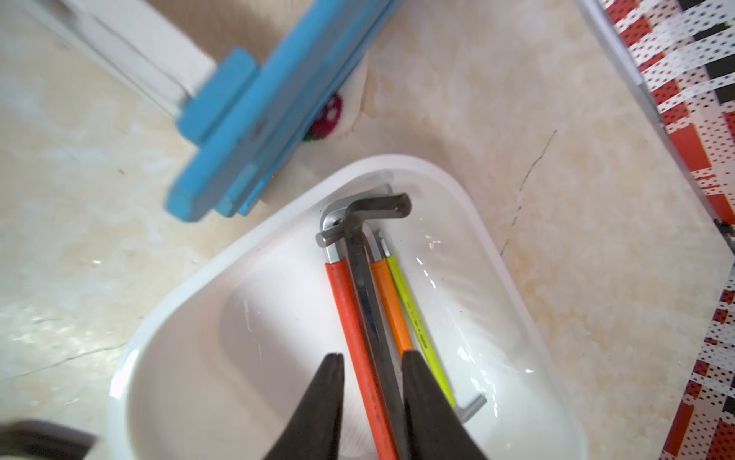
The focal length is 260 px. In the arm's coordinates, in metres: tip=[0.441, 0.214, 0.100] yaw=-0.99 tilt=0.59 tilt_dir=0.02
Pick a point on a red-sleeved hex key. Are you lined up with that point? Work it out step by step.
Red-sleeved hex key: at (352, 314)
Where the gripper would land: (330, 311)
Error right in the picture ≈ 0.012 m
Error up in the picture ≈ -0.001 m
Picture right, in the arm's axes = (cos(yaw), sin(yaw)) = (cos(-0.99), sin(-0.99)) = (0.549, -0.836)
Picture up, in the arm's axes = (-sin(yaw), cos(yaw)) = (0.836, 0.549)
Move = error right × picture right + error up × picture up = 0.012 × (0.549, -0.836) + (-0.001) × (0.836, 0.549) = (0.006, -0.011) m
Target = tip + move = (0.441, 0.214) + (0.006, -0.011) = (0.447, 0.203) m
Distance to move = √(0.006² + (-0.011)²) = 0.013 m
Lined up (within 0.02 m)? 0.013 < 0.02, so yes
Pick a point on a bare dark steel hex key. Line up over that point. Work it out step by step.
Bare dark steel hex key: at (372, 303)
Where the gripper would land: (330, 311)
Error right in the picture ≈ 0.022 m
Error up in the picture ≈ 0.008 m
Picture right, in the arm's axes = (cos(yaw), sin(yaw)) = (cos(-0.99), sin(-0.99)) = (0.549, -0.836)
Picture up, in the arm's axes = (-sin(yaw), cos(yaw)) = (0.836, 0.549)
Move = error right × picture right + error up × picture up = 0.022 × (0.549, -0.836) + 0.008 × (0.836, 0.549) = (0.019, -0.014) m
Target = tip + move = (0.441, 0.214) + (0.019, -0.014) = (0.460, 0.200) m
Distance to move = √(0.019² + (-0.014)²) = 0.024 m
Lined up before moving (within 0.02 m)? 0.024 ≥ 0.02, so no
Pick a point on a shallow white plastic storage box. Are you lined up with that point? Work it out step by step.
Shallow white plastic storage box: at (397, 163)
Where the gripper would land: (330, 311)
Error right in the picture ≈ 0.016 m
Error up in the picture ≈ 0.076 m
Picture right, in the arm's axes = (cos(yaw), sin(yaw)) = (cos(-0.99), sin(-0.99)) = (0.549, -0.836)
Picture up, in the arm's axes = (-sin(yaw), cos(yaw)) = (0.836, 0.549)
Move = error right × picture right + error up × picture up = 0.016 × (0.549, -0.836) + 0.076 × (0.836, 0.549) = (0.072, 0.028) m
Target = tip + move = (0.441, 0.214) + (0.072, 0.028) = (0.513, 0.242) m
Distance to move = √(0.072² + 0.028²) = 0.077 m
Lined up (within 0.02 m)? 0.077 ≥ 0.02, so no
